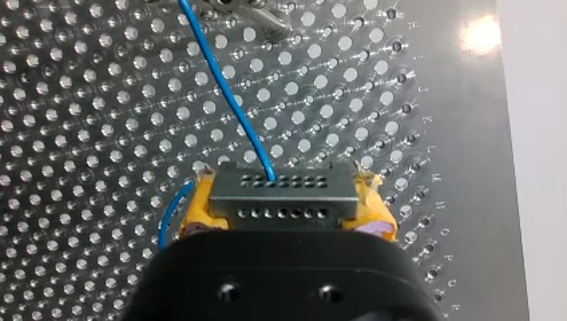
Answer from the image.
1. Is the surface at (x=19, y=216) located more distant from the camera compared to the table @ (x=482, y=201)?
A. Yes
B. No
A
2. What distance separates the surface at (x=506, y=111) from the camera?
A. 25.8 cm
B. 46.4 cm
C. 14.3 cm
A
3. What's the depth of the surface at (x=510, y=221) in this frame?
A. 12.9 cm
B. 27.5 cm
B
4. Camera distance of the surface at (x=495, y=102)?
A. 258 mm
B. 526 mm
A
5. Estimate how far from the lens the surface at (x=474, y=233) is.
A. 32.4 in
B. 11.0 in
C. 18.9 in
B
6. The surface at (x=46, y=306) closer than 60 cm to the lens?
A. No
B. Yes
B
